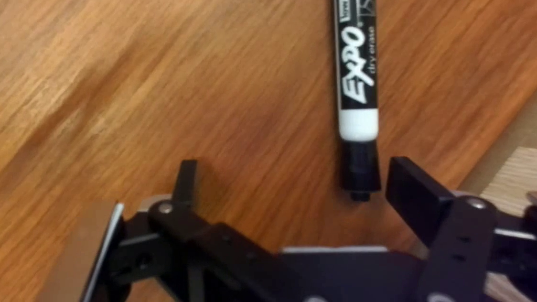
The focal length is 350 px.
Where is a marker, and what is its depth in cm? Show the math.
Pixel: (359, 112)
Endpoints: (336, 79), (376, 78)
Size in the image = √((376 - 336)² + (79 - 78)²) = 40 px
True size ≈ 1.7 cm
Distance from the camera = focal length · true size / size in the image = 350 · 1.7 / 40 = 14.9 cm
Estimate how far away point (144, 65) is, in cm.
15.7
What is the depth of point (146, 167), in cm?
16.0
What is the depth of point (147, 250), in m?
0.104
